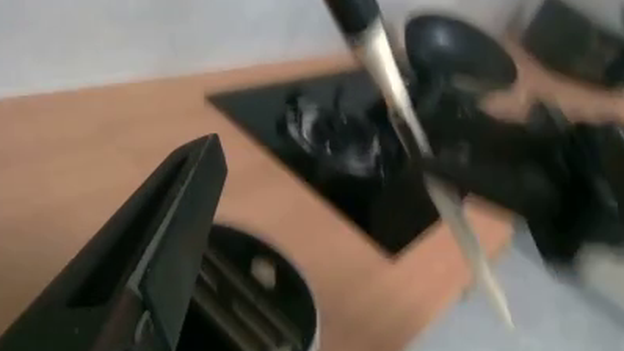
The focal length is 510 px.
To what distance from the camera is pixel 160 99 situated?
79.5cm

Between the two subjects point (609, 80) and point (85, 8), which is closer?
point (85, 8)

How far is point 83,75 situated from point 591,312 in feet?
6.306

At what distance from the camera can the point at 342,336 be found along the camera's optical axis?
0.563 m

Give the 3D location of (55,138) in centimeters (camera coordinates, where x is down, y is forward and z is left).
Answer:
(-4.4, 64.6, 30.4)

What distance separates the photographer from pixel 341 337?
0.560 m

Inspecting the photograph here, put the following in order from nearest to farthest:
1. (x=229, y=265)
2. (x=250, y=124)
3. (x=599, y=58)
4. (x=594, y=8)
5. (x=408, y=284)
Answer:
(x=229, y=265) < (x=408, y=284) < (x=250, y=124) < (x=599, y=58) < (x=594, y=8)

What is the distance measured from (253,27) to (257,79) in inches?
3.84

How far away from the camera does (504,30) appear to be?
1791 mm

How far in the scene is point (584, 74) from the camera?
4.923ft

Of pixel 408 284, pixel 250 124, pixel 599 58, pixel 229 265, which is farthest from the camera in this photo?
pixel 599 58

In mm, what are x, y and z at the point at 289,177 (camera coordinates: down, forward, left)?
(3, 756, 31)

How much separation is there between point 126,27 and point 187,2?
0.107m

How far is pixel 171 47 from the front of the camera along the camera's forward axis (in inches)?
33.80

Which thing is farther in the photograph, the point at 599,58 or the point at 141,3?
the point at 599,58

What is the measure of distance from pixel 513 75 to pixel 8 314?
102.5 centimetres

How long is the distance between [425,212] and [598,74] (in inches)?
41.53

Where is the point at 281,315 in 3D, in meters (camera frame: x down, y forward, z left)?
(0.085, 0.313, 0.018)

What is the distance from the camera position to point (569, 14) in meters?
1.482

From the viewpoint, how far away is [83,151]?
64.7cm

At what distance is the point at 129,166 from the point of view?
65.4 centimetres

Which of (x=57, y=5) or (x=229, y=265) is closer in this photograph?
(x=229, y=265)

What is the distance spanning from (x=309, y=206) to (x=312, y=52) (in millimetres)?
523
